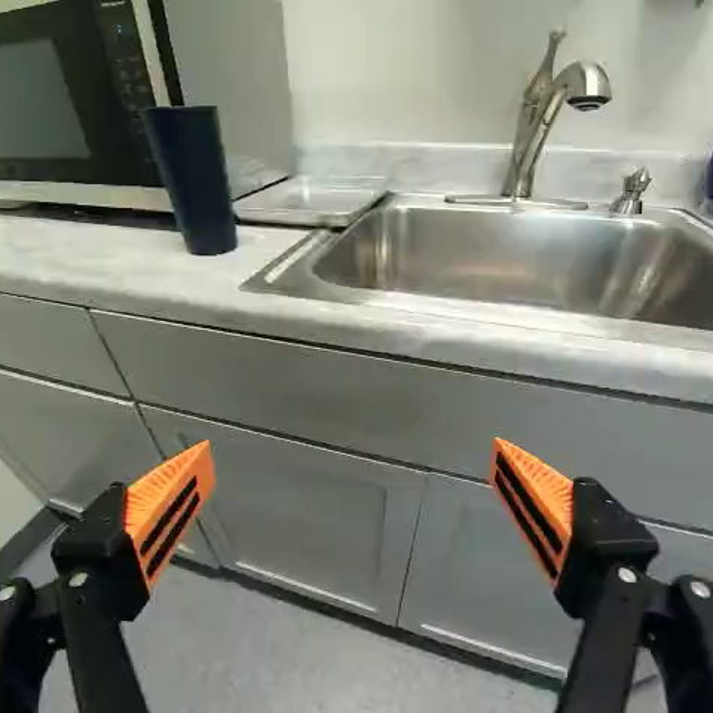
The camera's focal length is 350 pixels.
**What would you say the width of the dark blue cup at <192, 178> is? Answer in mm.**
81 mm

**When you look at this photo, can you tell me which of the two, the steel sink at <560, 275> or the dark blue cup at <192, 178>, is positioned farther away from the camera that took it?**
The steel sink

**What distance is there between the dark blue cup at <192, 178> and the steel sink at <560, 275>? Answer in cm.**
65.7 cm

